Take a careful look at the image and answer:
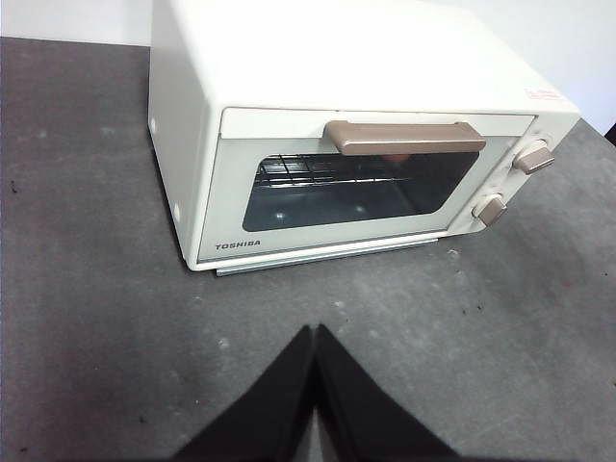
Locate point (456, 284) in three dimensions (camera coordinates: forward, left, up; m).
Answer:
(0.514, -0.166, -0.062)

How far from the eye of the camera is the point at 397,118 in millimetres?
328

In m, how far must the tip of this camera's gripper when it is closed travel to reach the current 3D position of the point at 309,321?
0.302

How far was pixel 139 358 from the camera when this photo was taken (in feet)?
1.145

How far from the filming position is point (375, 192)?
53.9 centimetres

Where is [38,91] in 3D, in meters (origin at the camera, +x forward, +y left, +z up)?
(0.520, 0.328, 0.166)

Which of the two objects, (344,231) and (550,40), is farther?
(550,40)

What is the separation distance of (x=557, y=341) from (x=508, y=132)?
0.852ft

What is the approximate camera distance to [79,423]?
307 millimetres

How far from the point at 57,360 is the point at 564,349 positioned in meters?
0.505

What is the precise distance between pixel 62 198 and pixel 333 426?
1.423ft

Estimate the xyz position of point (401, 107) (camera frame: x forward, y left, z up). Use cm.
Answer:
(32.5, -6.4, 9.2)

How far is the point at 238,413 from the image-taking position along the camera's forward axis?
7.9 cm

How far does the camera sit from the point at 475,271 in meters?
0.539

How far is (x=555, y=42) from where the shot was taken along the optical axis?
95.7 centimetres

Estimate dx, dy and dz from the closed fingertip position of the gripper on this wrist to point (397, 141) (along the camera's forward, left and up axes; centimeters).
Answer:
(18.7, -5.8, 9.3)

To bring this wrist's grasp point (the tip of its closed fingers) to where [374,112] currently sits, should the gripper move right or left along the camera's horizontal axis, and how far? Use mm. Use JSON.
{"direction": "right", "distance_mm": 42}

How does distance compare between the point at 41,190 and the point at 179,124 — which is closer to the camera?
the point at 179,124

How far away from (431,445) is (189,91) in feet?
0.966

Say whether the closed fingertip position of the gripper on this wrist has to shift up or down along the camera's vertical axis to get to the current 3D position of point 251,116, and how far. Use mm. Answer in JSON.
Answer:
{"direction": "up", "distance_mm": 102}

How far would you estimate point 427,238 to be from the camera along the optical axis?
1.678 ft

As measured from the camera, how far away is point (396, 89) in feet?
1.108

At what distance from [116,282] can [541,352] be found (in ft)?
1.454

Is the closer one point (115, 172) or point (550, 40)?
point (115, 172)

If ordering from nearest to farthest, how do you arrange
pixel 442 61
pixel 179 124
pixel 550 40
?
pixel 179 124 < pixel 442 61 < pixel 550 40

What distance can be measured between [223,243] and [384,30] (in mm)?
250

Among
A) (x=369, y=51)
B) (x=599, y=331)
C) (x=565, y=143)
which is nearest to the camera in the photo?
(x=369, y=51)
